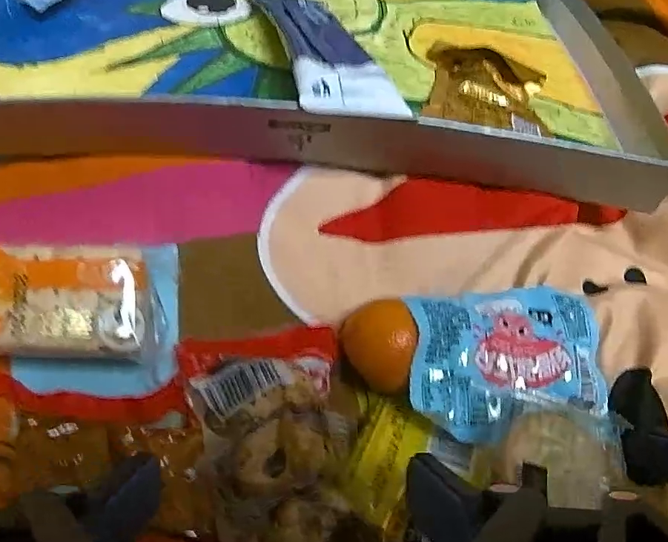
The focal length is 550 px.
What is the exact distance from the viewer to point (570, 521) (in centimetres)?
8.2

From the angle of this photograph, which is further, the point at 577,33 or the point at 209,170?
the point at 577,33

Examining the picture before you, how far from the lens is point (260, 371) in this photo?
0.17 metres

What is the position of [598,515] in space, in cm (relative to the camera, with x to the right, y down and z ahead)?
(4.8, 4.1, 8.2)

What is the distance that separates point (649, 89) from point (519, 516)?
310 millimetres

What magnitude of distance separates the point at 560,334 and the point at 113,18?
0.29 m

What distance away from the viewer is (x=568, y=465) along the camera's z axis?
0.496 ft

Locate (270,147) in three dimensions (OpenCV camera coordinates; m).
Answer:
(-0.025, -0.050, 0.217)

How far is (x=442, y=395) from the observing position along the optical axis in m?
0.18

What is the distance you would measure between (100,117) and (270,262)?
0.296 feet

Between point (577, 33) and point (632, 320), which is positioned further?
point (577, 33)

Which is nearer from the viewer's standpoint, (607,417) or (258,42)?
(607,417)

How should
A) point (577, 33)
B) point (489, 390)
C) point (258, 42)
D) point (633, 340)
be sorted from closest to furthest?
1. point (489, 390)
2. point (633, 340)
3. point (258, 42)
4. point (577, 33)

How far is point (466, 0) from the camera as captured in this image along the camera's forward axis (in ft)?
1.14

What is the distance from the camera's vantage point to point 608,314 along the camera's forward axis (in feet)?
0.71

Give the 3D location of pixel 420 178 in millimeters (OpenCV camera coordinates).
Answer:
(38, -41, 236)

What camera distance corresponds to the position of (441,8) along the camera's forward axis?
13.12 inches

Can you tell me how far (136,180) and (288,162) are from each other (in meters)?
0.06

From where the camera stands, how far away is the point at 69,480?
0.478ft

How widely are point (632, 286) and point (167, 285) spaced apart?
203mm

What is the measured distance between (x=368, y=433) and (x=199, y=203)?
109 mm

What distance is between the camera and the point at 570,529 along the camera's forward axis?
0.08 metres

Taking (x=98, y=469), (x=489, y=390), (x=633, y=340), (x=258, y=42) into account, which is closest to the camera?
(x=98, y=469)
